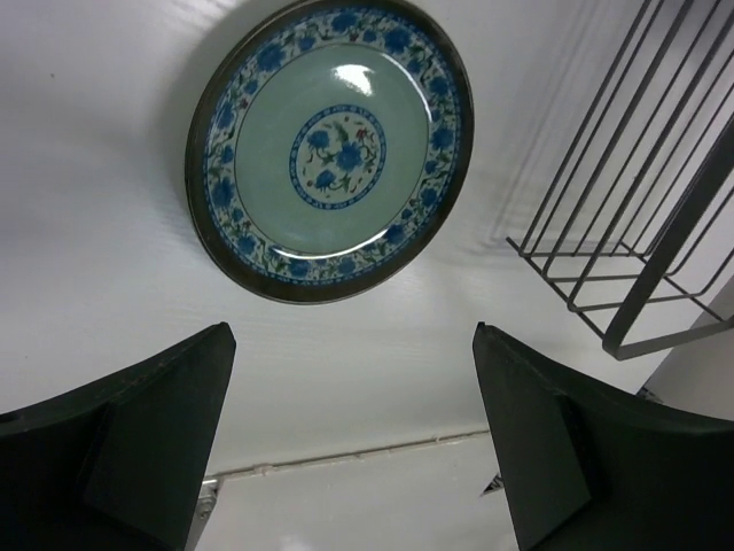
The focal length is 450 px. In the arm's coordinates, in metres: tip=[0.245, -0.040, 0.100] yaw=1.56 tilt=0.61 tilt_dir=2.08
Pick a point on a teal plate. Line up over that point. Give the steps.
Teal plate: pixel (333, 132)
Going straight down, the gripper lands at: (254, 221)
Offset right in the picture ≈ 0.044 m
Offset up in the picture ≈ 0.036 m
Picture right, in the arm's axes = (cos(yaw), sin(yaw)) = (cos(1.56), sin(1.56)) = (0.011, 1.000)
Picture up, in the arm's axes = (-sin(yaw), cos(yaw)) = (-1.000, 0.011)
Move = offset right × picture right + offset up × picture up = 0.044 × (0.011, 1.000) + 0.036 × (-1.000, 0.011) = (-0.036, 0.044) m
Goal = tip + move = (0.245, -0.040) + (-0.036, 0.044) = (0.209, 0.004) m
Distance to move = √((-0.036)² + 0.044²) = 0.057 m
Lined up already (within 0.02 m)? 0.057 ≥ 0.02, so no
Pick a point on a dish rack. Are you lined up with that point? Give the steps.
Dish rack: pixel (627, 235)
Going straight down, the gripper lands at: (254, 221)
Offset right in the picture ≈ 0.356 m
Offset up in the picture ≈ -0.109 m
Picture right, in the arm's axes = (cos(yaw), sin(yaw)) = (cos(1.56), sin(1.56)) = (0.011, 1.000)
Picture up, in the arm's axes = (-sin(yaw), cos(yaw)) = (-1.000, 0.011)
Move = offset right × picture right + offset up × picture up = 0.356 × (0.011, 1.000) + (-0.109) × (-1.000, 0.011) = (0.113, 0.355) m
Goal = tip + move = (0.245, -0.040) + (0.113, 0.355) = (0.358, 0.315) m
Distance to move = √(0.113² + 0.355²) = 0.373 m
Lined up (within 0.02 m)? 0.373 ≥ 0.02, so no
